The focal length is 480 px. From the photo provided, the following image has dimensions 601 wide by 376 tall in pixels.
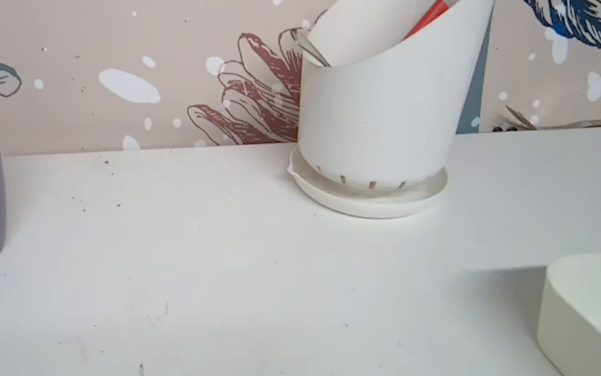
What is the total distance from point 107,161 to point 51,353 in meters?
0.217

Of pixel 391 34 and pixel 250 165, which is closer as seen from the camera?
pixel 391 34

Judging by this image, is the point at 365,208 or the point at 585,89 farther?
the point at 585,89

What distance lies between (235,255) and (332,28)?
0.191m

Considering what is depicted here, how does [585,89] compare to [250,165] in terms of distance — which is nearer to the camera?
[250,165]

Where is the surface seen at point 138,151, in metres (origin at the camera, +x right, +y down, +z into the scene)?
(-0.160, -0.034, 0.452)

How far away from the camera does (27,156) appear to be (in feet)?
1.522

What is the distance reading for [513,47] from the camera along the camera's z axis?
574mm

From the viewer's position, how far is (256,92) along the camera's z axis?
51.1cm

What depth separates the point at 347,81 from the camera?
0.350m

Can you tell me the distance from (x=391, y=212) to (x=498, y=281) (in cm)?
7.7

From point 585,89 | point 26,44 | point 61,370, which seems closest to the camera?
point 61,370

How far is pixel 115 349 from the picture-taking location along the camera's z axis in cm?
26.1

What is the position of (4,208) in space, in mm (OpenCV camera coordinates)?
(-211, 14, 302)

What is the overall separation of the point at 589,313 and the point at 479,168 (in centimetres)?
17.5

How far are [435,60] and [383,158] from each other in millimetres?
69

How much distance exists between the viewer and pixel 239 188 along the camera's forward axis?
0.419 meters

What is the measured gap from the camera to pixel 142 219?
1.196 ft

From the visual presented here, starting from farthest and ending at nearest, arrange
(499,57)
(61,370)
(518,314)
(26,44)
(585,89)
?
(585,89)
(499,57)
(26,44)
(518,314)
(61,370)

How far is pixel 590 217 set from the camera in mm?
437

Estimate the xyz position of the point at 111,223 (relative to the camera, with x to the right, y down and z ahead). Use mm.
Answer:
(-149, 26, 356)

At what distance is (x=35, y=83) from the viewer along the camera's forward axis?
0.431 metres

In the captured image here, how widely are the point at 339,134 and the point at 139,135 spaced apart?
23.0cm
